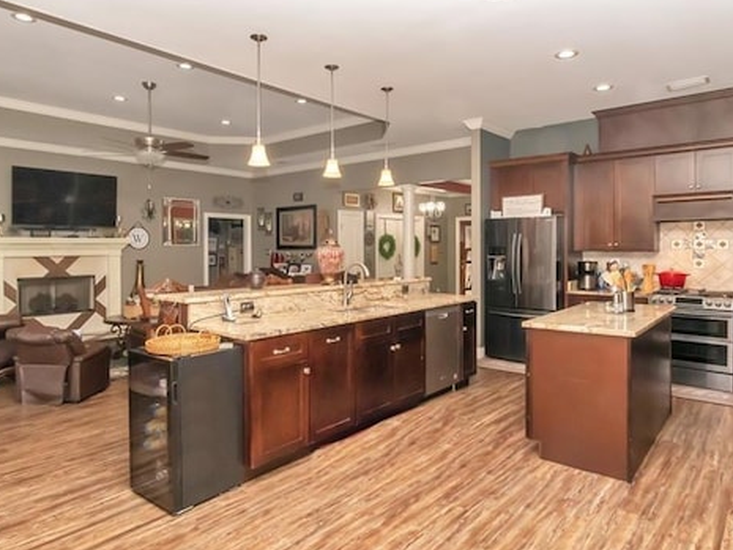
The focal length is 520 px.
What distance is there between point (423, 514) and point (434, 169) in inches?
210

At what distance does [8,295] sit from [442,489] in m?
7.03

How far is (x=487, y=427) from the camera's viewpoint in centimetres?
397

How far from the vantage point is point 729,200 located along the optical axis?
4937 mm

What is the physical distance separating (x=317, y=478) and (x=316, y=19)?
9.48ft

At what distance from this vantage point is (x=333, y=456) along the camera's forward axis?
11.4ft

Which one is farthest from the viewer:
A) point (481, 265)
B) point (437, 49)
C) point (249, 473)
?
point (481, 265)

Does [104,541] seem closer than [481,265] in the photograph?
Yes

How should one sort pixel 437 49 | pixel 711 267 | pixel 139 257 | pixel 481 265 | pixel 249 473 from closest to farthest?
pixel 249 473, pixel 437 49, pixel 711 267, pixel 481 265, pixel 139 257

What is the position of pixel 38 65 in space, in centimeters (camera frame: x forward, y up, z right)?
(499, 195, -305)

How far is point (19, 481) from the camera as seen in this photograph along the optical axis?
316 cm

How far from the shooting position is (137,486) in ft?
9.79

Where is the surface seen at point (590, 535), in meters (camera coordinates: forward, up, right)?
(2.48, -1.27, 1.09)

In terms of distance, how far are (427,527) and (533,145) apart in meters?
5.10

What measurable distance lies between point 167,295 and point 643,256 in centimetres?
496

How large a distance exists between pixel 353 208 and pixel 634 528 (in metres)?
7.33

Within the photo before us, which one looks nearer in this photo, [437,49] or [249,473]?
[249,473]

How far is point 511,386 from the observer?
511 centimetres

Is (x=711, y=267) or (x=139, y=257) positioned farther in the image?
(x=139, y=257)

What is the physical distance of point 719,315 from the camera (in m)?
4.66

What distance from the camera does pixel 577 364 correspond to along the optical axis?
3.19 metres

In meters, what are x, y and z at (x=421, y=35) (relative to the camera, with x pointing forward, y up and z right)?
(3.65, 1.66, 0.39)

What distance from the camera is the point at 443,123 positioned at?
20.2 feet
